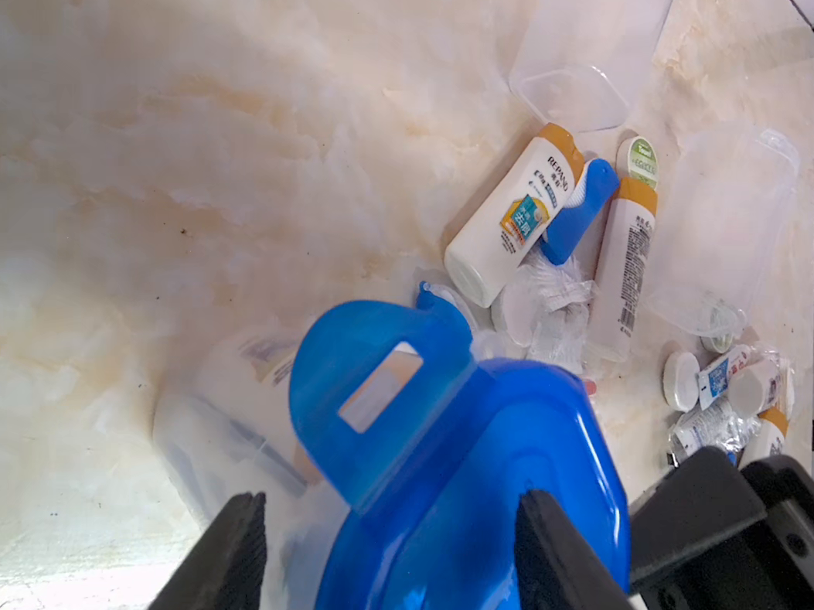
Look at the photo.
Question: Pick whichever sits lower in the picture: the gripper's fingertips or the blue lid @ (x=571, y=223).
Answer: the gripper's fingertips

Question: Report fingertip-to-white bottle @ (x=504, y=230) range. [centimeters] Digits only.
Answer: 21

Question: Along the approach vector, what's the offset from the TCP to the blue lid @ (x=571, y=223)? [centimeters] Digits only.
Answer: 24

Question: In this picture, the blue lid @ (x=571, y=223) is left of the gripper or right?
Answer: right

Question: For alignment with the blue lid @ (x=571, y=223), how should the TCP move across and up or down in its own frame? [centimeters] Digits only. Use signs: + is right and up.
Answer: (12, -6)

